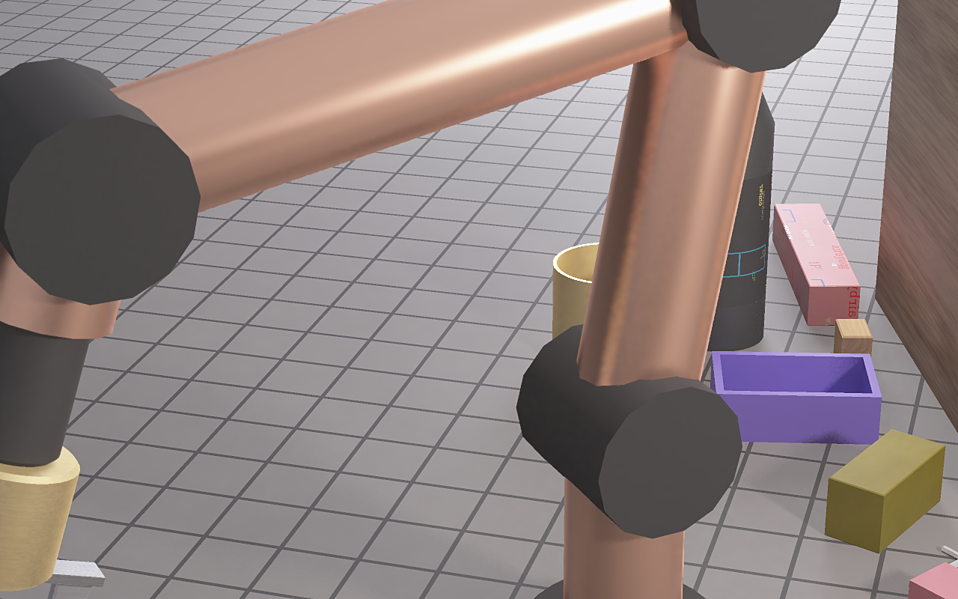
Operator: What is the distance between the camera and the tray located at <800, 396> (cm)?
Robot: 148
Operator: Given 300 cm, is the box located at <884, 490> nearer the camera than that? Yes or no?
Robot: yes
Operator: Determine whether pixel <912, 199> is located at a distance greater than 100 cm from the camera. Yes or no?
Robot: yes
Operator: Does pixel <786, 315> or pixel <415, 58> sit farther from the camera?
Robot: pixel <786, 315>
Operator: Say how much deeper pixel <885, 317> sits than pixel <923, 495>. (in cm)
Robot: 32
